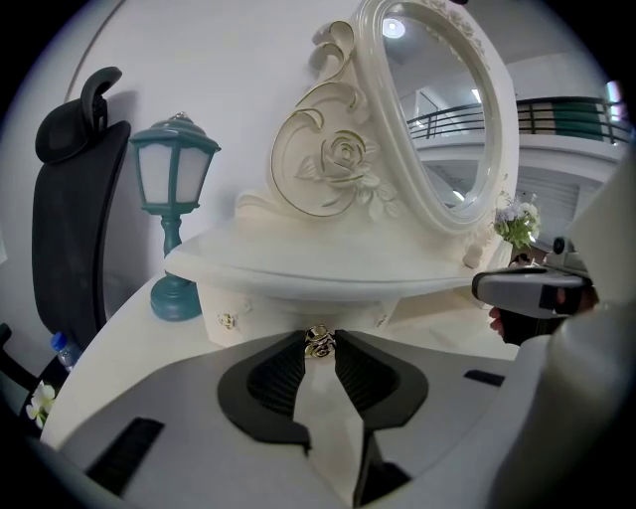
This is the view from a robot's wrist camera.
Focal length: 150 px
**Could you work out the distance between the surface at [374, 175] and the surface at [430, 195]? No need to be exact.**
11 cm

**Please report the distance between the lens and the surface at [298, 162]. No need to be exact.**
16 cm

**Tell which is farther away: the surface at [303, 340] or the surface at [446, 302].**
the surface at [446, 302]

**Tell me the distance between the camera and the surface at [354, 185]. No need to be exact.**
19 cm

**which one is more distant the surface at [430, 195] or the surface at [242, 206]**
the surface at [430, 195]

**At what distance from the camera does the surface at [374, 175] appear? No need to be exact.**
19 cm

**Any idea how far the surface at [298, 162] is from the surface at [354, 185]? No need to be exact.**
8 cm

